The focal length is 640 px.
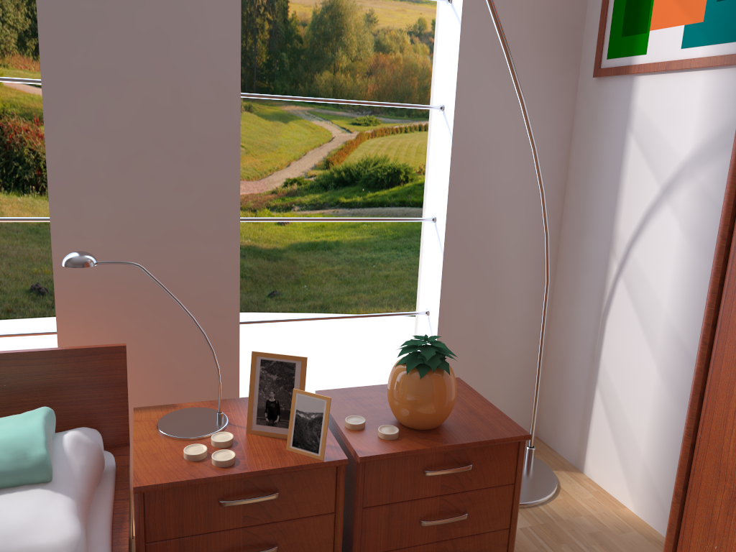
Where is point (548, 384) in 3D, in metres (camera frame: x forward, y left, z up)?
(2.39, -0.68, -0.41)

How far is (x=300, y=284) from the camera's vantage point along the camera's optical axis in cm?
404

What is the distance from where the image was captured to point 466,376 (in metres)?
2.30

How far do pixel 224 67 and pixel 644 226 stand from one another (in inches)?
51.8

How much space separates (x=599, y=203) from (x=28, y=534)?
5.95ft

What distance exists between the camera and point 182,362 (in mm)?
1939

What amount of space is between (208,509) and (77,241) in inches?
34.2

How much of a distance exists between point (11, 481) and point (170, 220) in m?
0.82

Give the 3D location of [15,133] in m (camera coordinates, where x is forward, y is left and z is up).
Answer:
(3.47, 1.92, 0.78)

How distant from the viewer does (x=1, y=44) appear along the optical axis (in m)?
3.36

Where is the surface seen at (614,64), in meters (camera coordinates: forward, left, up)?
(2.00, -0.77, 0.67)

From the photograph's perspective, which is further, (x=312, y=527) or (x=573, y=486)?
(x=573, y=486)

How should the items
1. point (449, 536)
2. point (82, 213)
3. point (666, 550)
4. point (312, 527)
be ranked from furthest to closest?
point (82, 213), point (449, 536), point (312, 527), point (666, 550)

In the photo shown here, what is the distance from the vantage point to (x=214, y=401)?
64.5 inches

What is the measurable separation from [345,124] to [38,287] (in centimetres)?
203

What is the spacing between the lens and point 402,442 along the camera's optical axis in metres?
1.47

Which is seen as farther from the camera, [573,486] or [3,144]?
[3,144]

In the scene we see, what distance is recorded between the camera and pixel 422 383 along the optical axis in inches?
58.3

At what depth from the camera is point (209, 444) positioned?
4.65ft

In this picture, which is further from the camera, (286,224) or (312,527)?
(286,224)

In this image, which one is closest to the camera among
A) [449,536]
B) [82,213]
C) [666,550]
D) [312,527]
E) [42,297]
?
[666,550]

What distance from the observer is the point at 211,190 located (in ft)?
6.08

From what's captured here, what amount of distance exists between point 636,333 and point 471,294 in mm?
547
